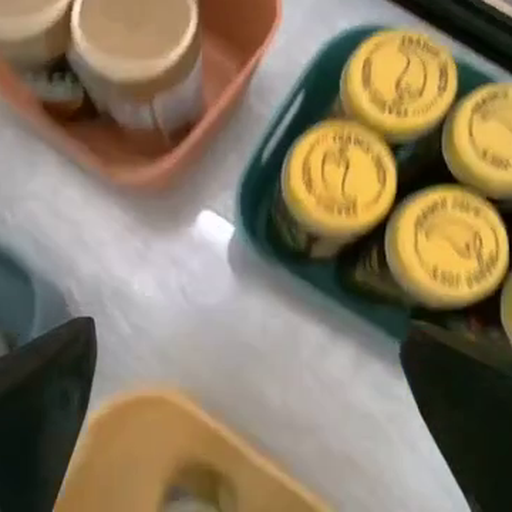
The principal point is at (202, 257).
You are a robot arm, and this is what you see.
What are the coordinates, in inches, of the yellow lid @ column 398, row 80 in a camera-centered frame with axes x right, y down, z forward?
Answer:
(3.5, -3.2, 8.2)
